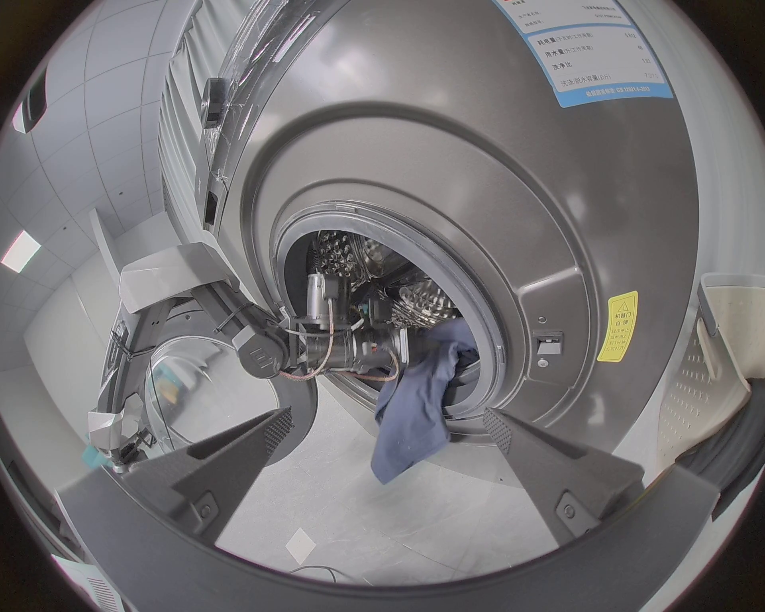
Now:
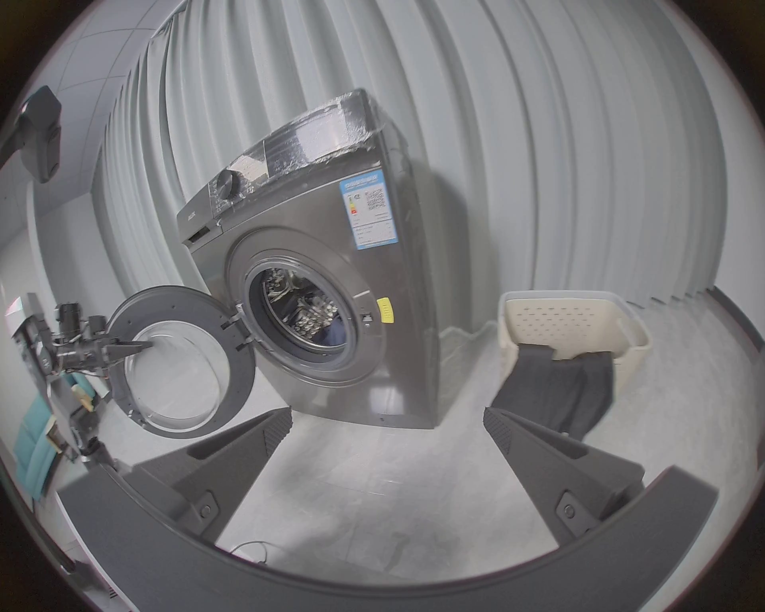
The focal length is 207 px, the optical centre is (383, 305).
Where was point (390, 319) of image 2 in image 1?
[618, 353]
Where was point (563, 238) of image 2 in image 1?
out of view
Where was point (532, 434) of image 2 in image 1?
on the gripper
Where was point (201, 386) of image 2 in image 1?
[241, 419]
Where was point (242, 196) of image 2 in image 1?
[227, 104]
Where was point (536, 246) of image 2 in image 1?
out of view
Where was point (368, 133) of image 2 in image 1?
out of view
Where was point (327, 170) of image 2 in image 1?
out of view
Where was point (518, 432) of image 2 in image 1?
on the gripper
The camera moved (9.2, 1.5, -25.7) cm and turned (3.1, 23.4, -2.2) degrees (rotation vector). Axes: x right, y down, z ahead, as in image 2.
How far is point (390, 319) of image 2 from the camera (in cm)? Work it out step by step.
Match in image 1: (618, 353)
Lens distortion: too large to triangulate
Depth ≈ 39.5 cm
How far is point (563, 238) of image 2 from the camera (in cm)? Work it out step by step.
Match in image 1: out of view, so can't triangulate
Depth ≈ 65.4 cm
